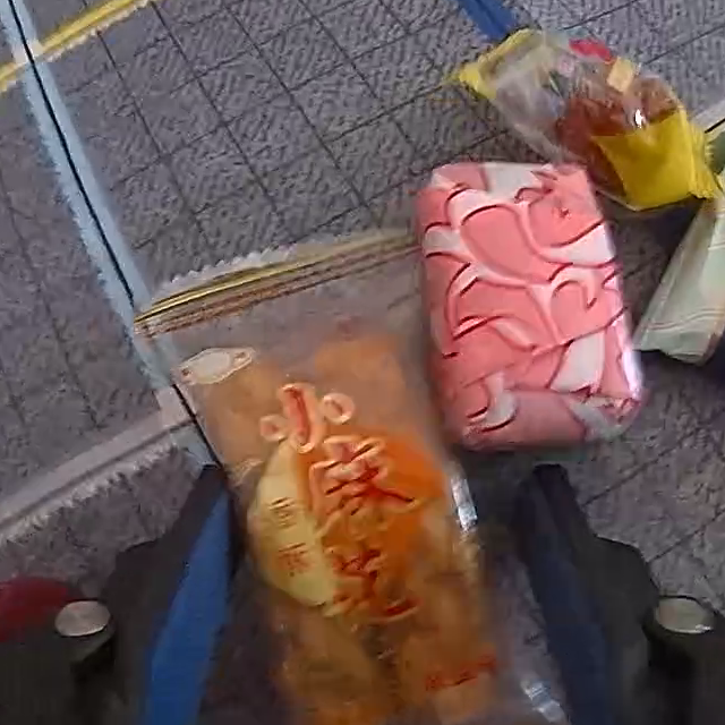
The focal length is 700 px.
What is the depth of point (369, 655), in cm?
10.3
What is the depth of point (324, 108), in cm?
15.3
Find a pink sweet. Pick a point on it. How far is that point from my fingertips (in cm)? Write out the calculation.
Where the fingertips would meet: pixel (381, 490), depth ≈ 13.1 cm
Pink sweet: pixel (535, 361), depth ≈ 11.0 cm
Ahead = object depth - fingertip depth = 11.0 - 13.1 = -2.1 cm
Right of the fingertips ≈ 2.5 cm
Down from the fingertips ≈ -2.6 cm
Distance = √(ahead² + right² + down²) = √((-2.1)² + 2.5² + (-2.6)²) = 4.2 cm
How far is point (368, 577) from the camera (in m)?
0.10
